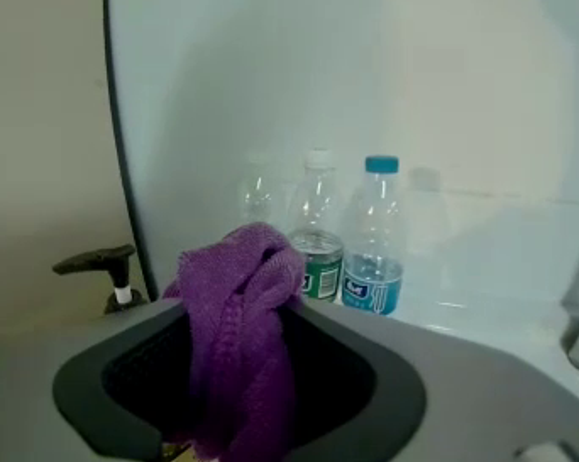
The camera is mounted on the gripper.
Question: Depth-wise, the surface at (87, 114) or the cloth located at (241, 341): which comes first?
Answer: The cloth located at (241, 341).

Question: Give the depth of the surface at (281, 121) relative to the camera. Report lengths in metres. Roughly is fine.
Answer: 0.34 m.

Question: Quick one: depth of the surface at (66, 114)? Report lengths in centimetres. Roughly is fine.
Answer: 39 cm.

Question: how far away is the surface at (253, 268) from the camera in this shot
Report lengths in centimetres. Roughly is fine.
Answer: 10 cm.

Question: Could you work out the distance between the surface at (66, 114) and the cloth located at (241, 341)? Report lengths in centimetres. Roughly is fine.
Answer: 62 cm.

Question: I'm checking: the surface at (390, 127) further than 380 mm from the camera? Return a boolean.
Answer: False

